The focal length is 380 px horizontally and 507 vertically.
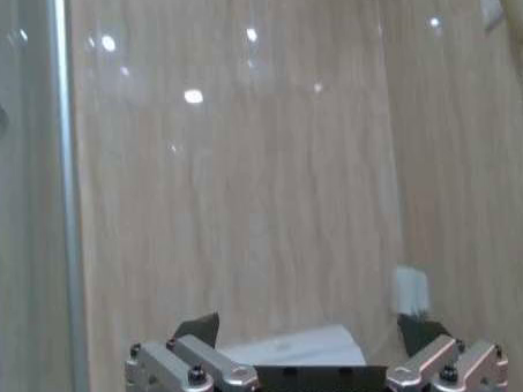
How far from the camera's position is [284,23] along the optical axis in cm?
128.2

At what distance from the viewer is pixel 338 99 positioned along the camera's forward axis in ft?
4.183

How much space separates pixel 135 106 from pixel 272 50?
46.8cm

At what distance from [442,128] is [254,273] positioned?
2.112ft

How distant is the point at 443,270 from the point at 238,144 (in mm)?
685

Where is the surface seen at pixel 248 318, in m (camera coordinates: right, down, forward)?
(-0.037, 0.289, 1.184)

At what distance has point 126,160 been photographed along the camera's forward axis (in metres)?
1.204

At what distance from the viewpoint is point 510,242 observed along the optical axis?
0.745 m

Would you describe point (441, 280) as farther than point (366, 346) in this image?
No

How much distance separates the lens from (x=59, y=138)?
116.5 centimetres

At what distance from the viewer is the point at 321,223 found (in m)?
1.233

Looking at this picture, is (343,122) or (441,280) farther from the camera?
(343,122)

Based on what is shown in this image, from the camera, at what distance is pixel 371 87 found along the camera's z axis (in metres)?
1.286

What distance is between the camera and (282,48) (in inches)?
50.20

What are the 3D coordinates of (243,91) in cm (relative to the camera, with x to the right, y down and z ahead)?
(-5.4, -26.2, 125.2)

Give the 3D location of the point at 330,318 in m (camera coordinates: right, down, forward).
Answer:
(0.224, 0.298, 1.202)

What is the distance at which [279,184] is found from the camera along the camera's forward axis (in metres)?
1.235

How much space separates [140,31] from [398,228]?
3.228ft

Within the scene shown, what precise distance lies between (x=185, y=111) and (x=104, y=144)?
259mm

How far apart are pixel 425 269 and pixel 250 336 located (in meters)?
0.561
